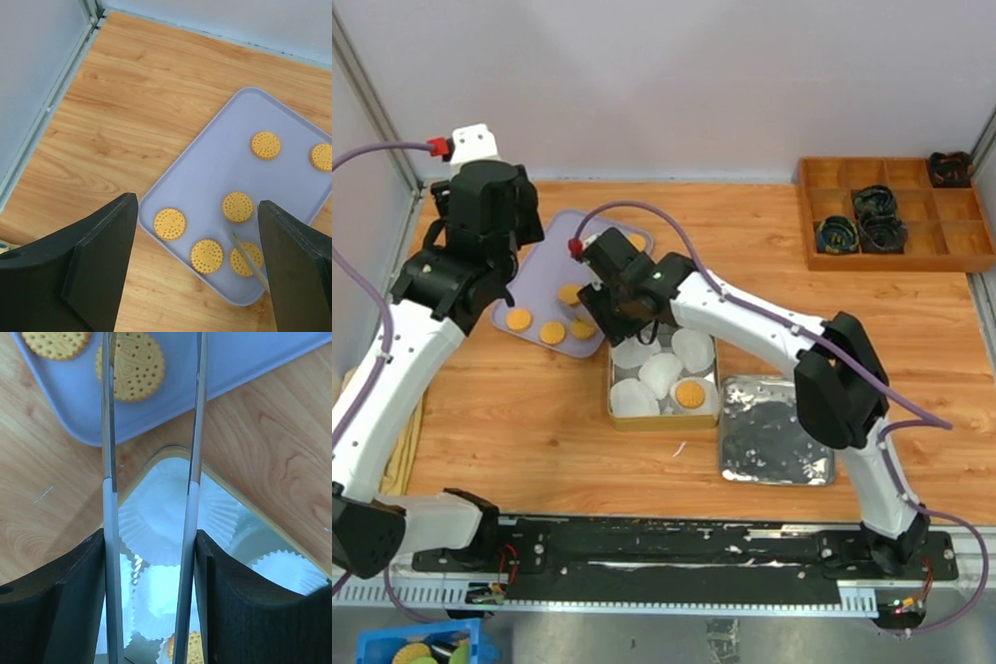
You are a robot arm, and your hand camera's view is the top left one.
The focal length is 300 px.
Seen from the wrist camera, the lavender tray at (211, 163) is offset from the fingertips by 0.017 metres to the right.
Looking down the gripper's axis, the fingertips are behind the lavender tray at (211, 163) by 0.237 metres.
